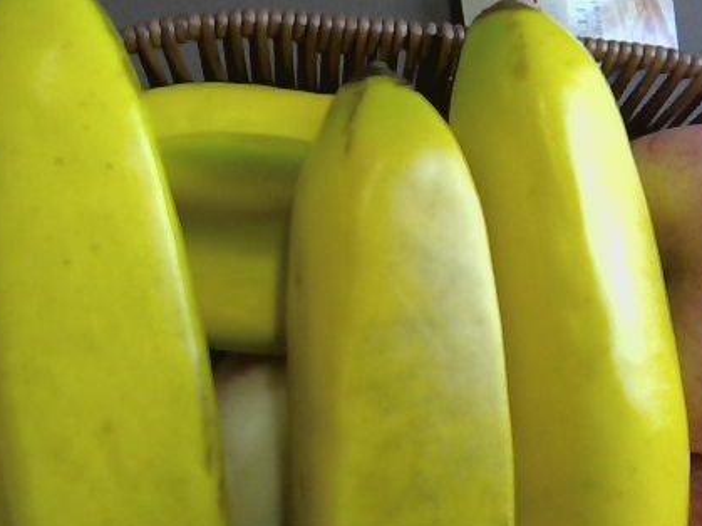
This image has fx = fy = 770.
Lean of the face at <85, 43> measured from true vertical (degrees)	47 degrees
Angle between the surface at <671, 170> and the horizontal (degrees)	55 degrees
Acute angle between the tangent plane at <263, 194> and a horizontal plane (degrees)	21 degrees
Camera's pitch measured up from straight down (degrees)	9 degrees
